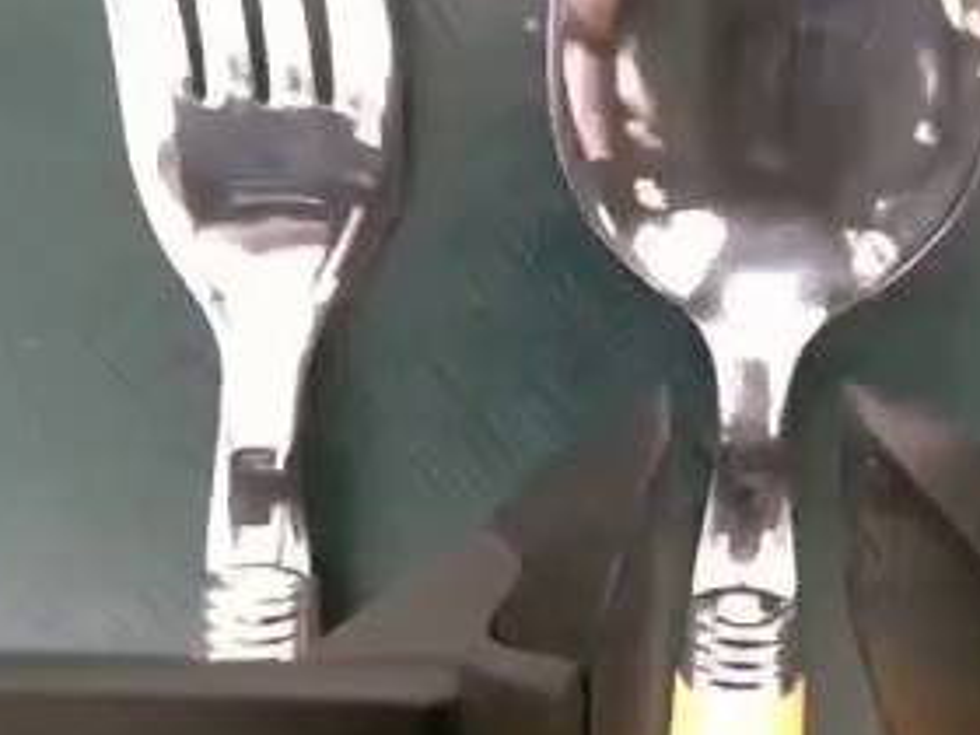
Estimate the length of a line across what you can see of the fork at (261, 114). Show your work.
Actual span: about 2.7 cm
Edges: (127, 136), (397, 92)
Span in the image = sqrt((397 - 127)^2 + (136 - 92)^2) = 274 px
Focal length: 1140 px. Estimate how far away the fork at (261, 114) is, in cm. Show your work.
Distance = focal length * actual span / span in the image = 1140 * 2.7 / 274 = 11.2 cm
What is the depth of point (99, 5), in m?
0.111
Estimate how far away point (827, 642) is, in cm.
12.3
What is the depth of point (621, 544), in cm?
7.2
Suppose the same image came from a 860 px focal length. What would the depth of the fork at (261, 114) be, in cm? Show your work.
Distance = focal length * actual span / span in the image = 860 * 2.7 / 274 = 8.5 cm
